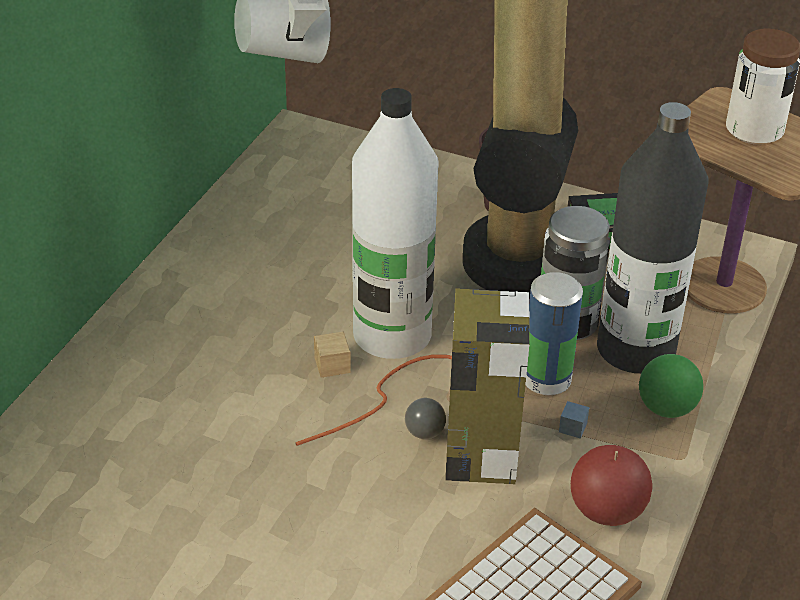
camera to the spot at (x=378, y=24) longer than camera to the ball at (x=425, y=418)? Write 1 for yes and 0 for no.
1
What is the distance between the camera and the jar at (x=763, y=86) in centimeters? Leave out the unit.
151
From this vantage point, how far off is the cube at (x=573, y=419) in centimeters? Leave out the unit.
150
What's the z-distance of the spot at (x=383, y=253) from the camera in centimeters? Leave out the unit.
151
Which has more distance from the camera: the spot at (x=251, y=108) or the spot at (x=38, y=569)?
spot at (x=251, y=108)
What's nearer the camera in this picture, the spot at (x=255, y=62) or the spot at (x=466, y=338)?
spot at (x=466, y=338)
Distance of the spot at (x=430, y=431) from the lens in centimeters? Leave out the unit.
149
